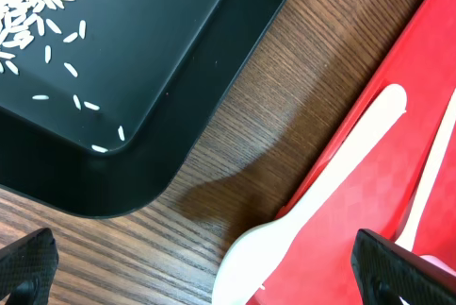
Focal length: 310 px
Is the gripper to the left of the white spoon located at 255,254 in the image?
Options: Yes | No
Yes
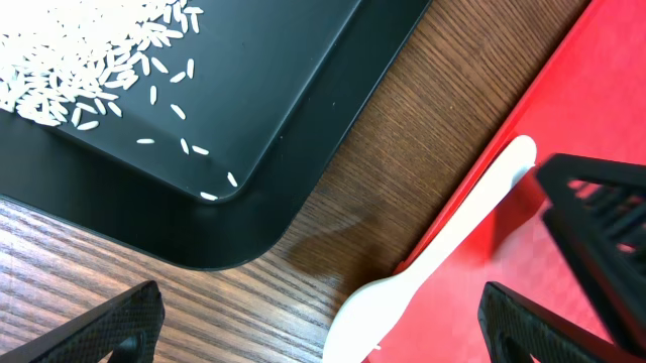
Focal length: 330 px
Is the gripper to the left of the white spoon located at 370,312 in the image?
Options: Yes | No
Yes
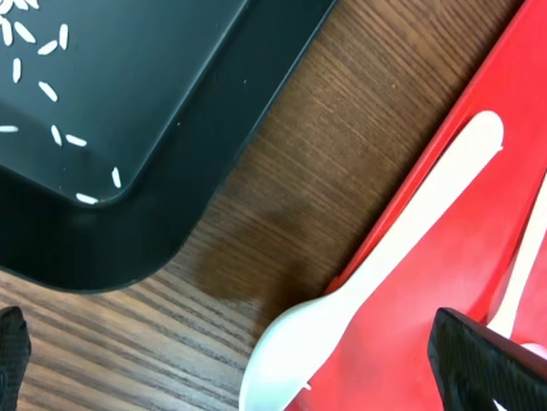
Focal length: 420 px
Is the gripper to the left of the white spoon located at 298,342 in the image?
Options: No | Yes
Yes
